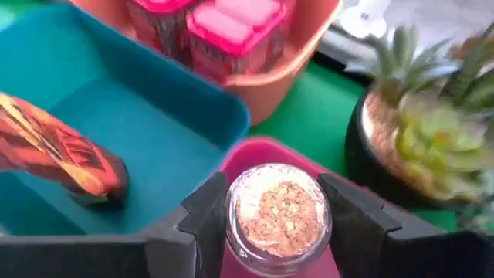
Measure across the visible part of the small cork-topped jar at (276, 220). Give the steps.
Physical span ≈ 3.4 cm
Edge pixels: (227, 220), (331, 220)
Apparent span = 331 - 227 = 104 px
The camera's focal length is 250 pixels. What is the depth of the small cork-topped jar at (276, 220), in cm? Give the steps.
Distance = focal length × physical span / apparent span = 250 × 3.4 / 104 = 8.2 cm
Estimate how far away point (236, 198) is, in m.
0.08
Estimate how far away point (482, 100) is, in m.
0.14
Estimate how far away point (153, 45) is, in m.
0.20
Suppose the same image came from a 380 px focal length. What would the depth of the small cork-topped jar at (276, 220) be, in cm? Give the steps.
Distance = focal length × physical span / apparent span = 380 × 3.4 / 104 = 12.4 cm
